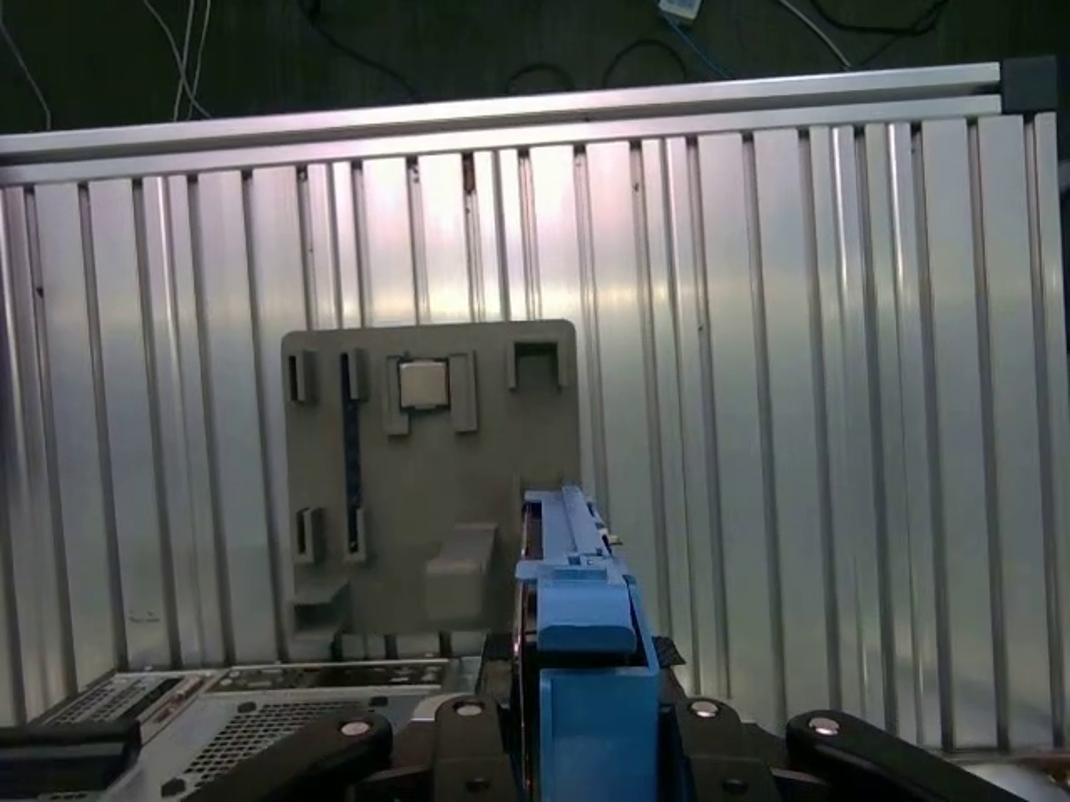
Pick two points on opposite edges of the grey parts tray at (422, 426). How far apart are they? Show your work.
Physical size ~ 20.7 cm
Edges: (287, 485), (580, 472)
Apparent size = sqrt((580 - 287)**2 + (485 - 472)**2) = 293 px
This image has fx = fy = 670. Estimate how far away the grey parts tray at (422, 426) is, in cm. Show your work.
Depth = focal length * physical size / apparent size = 670 * 20.7 / 293 = 47.3 cm
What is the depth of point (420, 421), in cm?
46.6
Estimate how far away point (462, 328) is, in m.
0.466
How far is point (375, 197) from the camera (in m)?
0.472
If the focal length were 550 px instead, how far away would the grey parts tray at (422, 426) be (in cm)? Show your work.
Depth = focal length * physical size / apparent size = 550 * 20.7 / 293 = 38.9 cm
